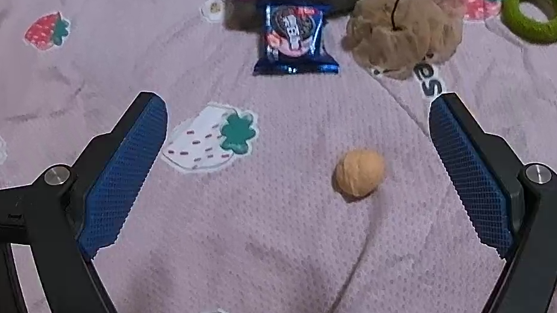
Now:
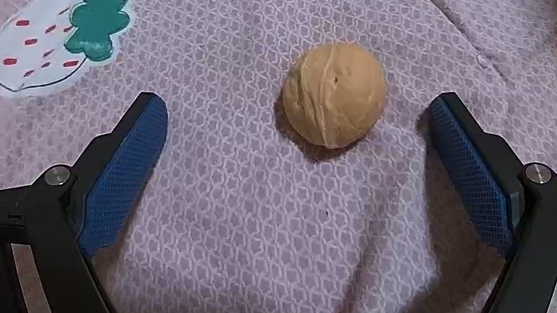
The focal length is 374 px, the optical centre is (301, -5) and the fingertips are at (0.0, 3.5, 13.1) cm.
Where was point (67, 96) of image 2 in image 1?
[224, 172]
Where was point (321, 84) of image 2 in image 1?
[352, 167]
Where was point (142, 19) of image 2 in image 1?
[262, 132]
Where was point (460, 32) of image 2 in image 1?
[429, 140]
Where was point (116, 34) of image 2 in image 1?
[249, 140]
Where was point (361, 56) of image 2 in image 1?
[374, 155]
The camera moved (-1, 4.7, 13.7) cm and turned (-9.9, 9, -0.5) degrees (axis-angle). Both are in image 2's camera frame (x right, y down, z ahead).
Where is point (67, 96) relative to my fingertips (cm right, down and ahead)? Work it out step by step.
Match in image 1: (224, 172)
Lens distortion: too large to triangulate
Estimated depth ≈ 11.4 cm
Right of the camera ≈ -8.6 cm
Down from the camera ≈ 3.7 cm
From the fingertips = (right, down, depth) - fingertips = (-8.6, 3.7, 11.4) - (0.0, 3.5, 13.1) = (-8.6, 0.2, -1.7) cm
Between the fingers? no
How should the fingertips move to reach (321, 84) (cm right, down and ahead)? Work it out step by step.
Match in image 1: (352, 167)
Lens distortion: too large to triangulate
Estimated depth ≈ 10.8 cm
Right of the camera = (x - centre x) · depth / focal length = (321 - 301) · 10.8 / 374 = 0.6 cm
Down from the camera = (y - centre y) · depth / focal length = (84 - (-5)) · 10.8 / 374 = 2.6 cm
From the fingertips = (right, down, depth) - fingertips = (0.6, 2.6, 10.8) - (0.0, 3.5, 13.1) = (0.6, -0.9, -2.3) cm
Between the fingers? maybe
